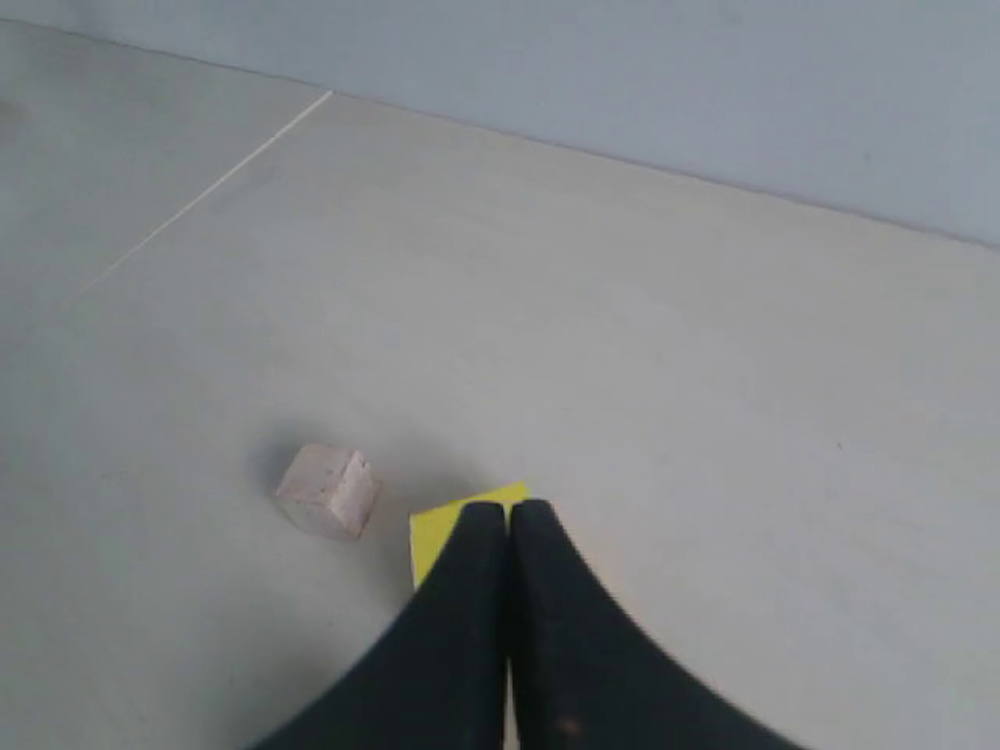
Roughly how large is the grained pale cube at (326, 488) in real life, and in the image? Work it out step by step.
Real span ≈ 5.5 cm
Edge pixels: (287, 470), (371, 509)
Span in the image = sqrt((371 - 287)^2 + (509 - 470)^2) = 93 px
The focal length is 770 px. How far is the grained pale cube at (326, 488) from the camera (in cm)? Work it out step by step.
Distance from the camera = focal length * real span / span in the image = 770 * 5.5 / 93 = 45.5 cm
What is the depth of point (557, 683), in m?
0.070
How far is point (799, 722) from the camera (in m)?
0.328
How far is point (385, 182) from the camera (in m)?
0.733
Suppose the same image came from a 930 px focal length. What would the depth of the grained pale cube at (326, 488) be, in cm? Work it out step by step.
Distance from the camera = focal length * real span / span in the image = 930 * 5.5 / 93 = 55.0 cm
